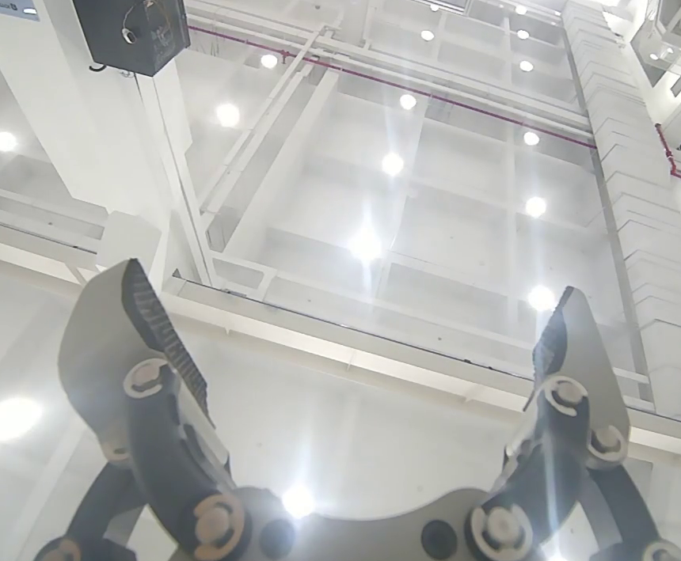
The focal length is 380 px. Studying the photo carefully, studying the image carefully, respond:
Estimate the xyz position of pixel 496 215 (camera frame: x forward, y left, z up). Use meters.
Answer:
(3.835, -1.631, 0.677)

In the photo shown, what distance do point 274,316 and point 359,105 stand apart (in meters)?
3.012

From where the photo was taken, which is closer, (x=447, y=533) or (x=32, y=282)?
(x=447, y=533)

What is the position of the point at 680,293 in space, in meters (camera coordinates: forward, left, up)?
(2.882, -2.828, -0.111)

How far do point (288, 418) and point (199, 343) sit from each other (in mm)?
936

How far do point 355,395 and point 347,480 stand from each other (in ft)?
1.965

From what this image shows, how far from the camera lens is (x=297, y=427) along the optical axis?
286.2cm

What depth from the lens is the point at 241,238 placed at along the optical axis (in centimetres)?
317.9

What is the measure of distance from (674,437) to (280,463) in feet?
8.608

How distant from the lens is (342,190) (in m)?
3.878

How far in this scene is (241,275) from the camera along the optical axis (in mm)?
2958

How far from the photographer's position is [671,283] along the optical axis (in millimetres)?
2925

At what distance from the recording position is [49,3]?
1.251 m

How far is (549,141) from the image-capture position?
4.684m

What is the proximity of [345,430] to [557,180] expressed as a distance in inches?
151.08

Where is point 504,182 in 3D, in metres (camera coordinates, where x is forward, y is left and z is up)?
(4.111, -1.839, 1.104)

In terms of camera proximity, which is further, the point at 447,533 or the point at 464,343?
the point at 464,343

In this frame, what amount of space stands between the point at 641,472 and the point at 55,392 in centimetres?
435.5

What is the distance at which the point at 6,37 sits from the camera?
1.365 m

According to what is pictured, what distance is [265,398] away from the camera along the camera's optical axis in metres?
2.953
